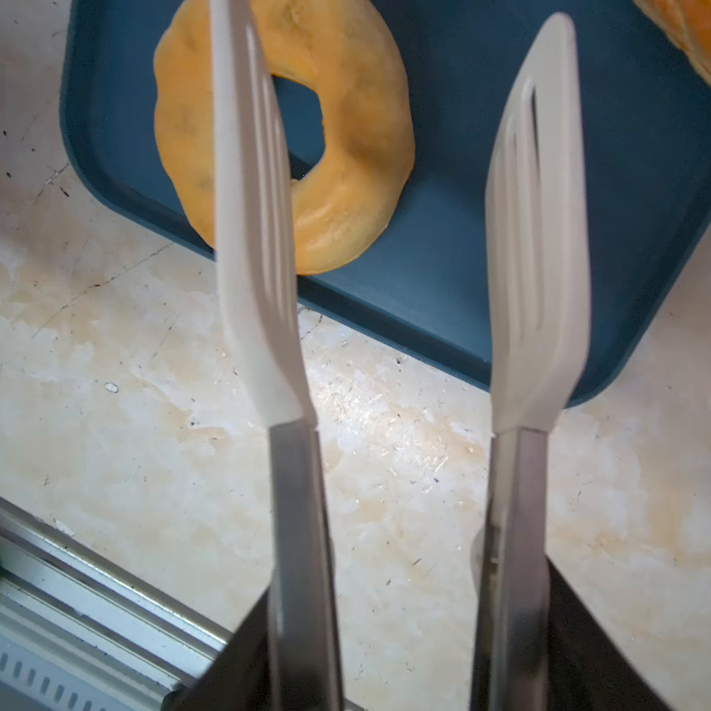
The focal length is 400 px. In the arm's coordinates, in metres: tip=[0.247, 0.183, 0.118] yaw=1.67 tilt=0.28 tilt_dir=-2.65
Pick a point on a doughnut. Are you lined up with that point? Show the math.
Doughnut: at (358, 141)
Spot straight below the gripper: (431, 407)
Error right in the picture: about -0.025 m
Error up in the picture: about 0.108 m
Picture right, in the arm's axes = (cos(yaw), sin(yaw)) = (cos(1.67), sin(1.67)) = (-0.099, 0.995)
Picture up, in the arm's axes = (-sin(yaw), cos(yaw)) = (-0.995, -0.099)
Move = error right * picture right + error up * picture up = -0.025 * (-0.099, 0.995) + 0.108 * (-0.995, -0.099) = (-0.105, -0.036) m
Target = tip + move = (0.247, 0.183) + (-0.105, -0.036) = (0.142, 0.147) m
Length of the move = sqrt((-0.105)^2 + (-0.036)^2) = 0.111 m
Lined up (within 0.02 m)? 0.111 >= 0.02, so no
